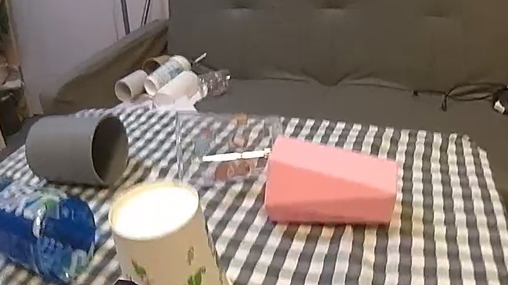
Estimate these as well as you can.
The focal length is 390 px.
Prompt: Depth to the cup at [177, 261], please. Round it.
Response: 19 centimetres

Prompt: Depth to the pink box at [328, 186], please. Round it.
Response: 28 centimetres

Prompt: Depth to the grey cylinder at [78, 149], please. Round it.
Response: 32 centimetres

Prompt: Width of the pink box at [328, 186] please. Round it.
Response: 6 centimetres

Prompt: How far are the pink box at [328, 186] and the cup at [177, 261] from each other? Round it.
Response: 13 centimetres

